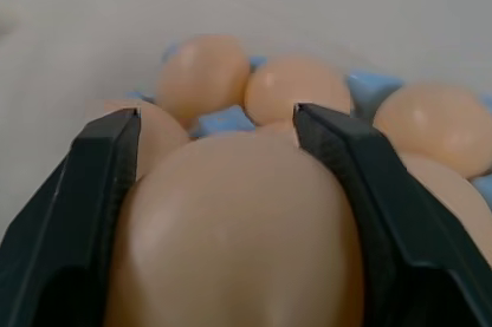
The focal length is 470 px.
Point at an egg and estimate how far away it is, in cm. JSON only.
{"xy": [237, 285], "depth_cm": 6.3}
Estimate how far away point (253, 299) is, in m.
0.06
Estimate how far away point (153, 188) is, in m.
0.07
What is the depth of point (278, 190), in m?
0.07
